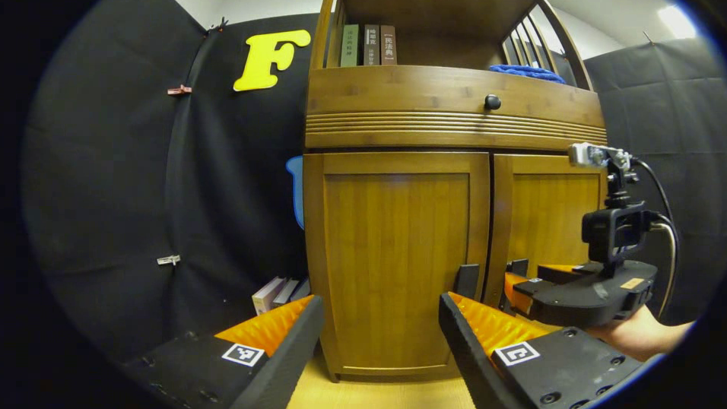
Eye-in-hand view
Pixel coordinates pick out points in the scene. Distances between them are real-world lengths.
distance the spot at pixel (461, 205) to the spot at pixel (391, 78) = 244 mm
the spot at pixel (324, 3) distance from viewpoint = 339 mm
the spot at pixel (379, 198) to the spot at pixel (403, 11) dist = 687 mm
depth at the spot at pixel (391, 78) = 323 mm
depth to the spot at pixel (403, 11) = 515 mm
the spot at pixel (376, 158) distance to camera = 333 mm
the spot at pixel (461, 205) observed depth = 336 mm
